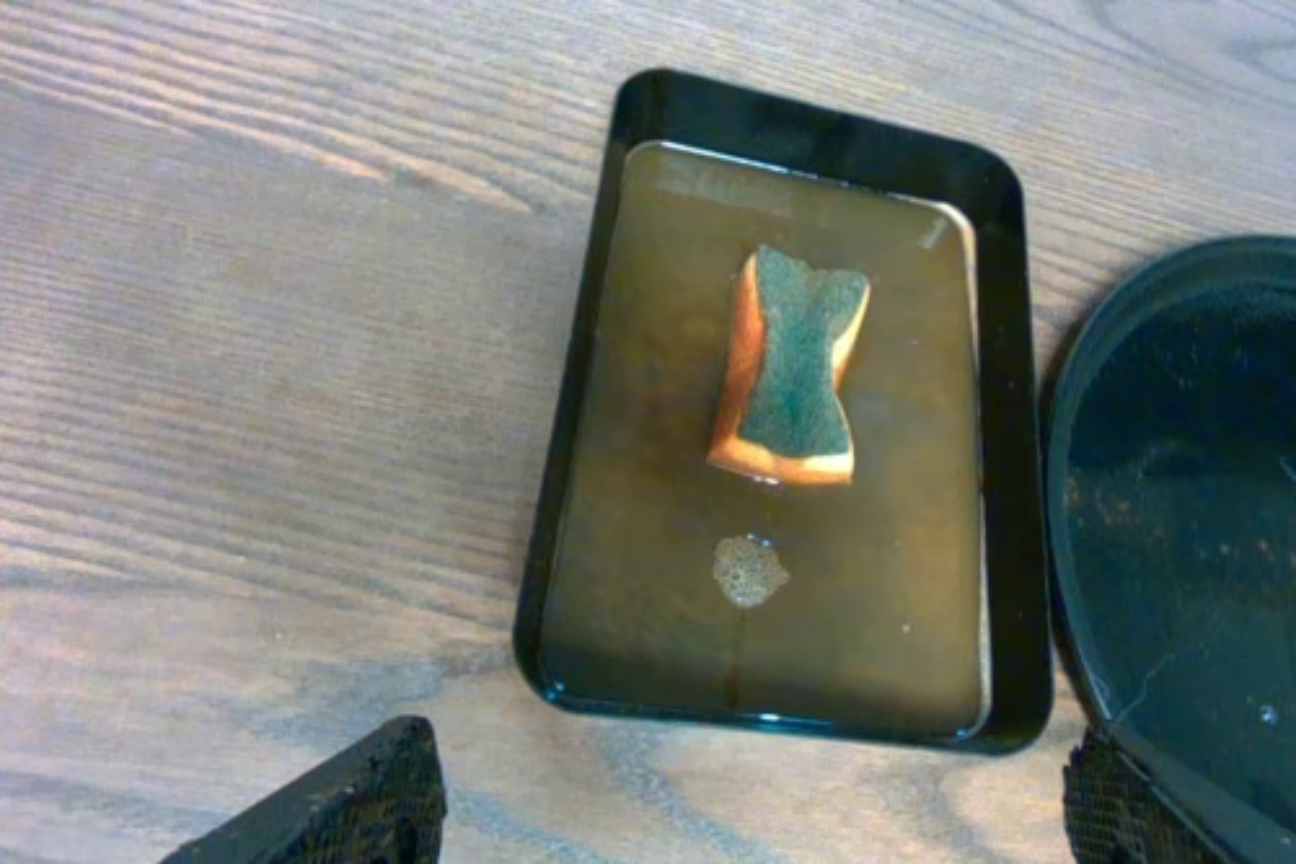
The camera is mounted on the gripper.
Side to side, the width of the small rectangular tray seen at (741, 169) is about 7 inches.
